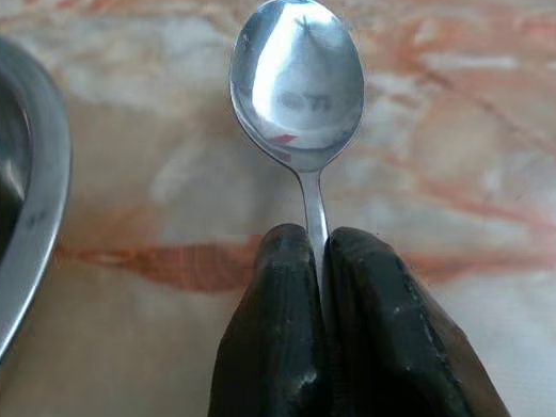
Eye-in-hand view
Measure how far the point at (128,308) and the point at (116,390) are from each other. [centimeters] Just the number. 2
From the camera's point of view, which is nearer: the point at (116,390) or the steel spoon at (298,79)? point at (116,390)
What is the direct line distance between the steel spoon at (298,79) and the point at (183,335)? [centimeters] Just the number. 8
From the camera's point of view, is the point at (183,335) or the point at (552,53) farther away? point at (552,53)
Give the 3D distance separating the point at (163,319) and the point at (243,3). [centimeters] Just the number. 16
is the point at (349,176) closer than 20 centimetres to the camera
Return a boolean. true
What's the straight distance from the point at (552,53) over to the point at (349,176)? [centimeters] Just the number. 11
